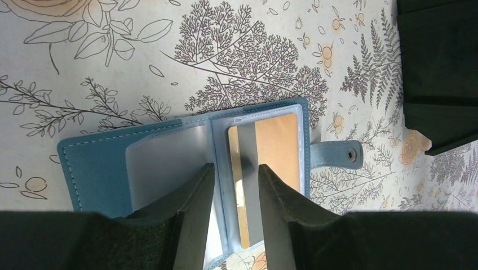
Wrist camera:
Is my hand nearer to the blue card holder at (96, 163) or to the tan-orange credit card at (277, 147)? tan-orange credit card
